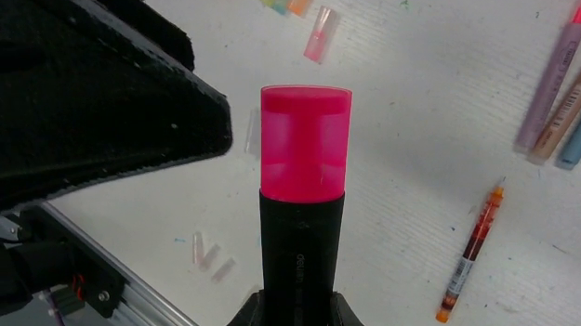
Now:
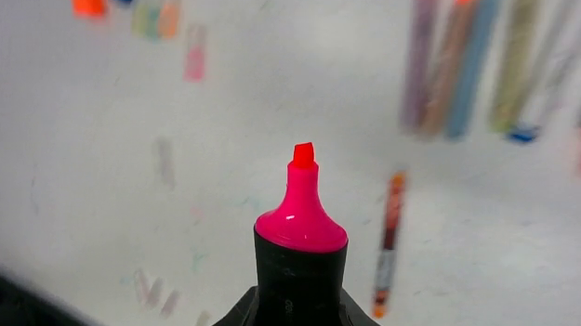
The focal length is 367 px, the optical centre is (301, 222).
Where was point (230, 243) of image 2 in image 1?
hidden
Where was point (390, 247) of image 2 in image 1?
[472, 257]
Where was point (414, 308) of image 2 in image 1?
[479, 320]
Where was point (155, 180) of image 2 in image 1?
[241, 148]
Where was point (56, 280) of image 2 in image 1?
[104, 227]
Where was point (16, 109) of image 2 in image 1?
hidden
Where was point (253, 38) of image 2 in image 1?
[384, 32]
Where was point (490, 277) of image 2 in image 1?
[565, 303]
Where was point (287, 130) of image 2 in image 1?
[395, 127]
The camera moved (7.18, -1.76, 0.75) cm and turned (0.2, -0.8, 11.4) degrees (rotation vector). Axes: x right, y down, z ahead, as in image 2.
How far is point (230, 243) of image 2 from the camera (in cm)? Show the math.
Same point in image 1: hidden, so can't triangulate
Depth ~ 32.9 cm
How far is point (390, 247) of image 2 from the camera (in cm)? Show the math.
Same point in image 1: (472, 257)
Lens distortion: small
Without the rotation = (472, 257) rotated by (-0.2, 0.8, -11.4) degrees = (482, 223)
Parallax in x = 482 - 390 = 92 px
Pixels from centre = 482 - 301 = 181 px
Depth = (focal length * move right - pixels from centre * move ahead) / parallax = (367 * 7.18 - 181 * 0.75) / 92 = (2635.06 - 135.75) / 92 = 2499.31 / 92 = 27.2 cm
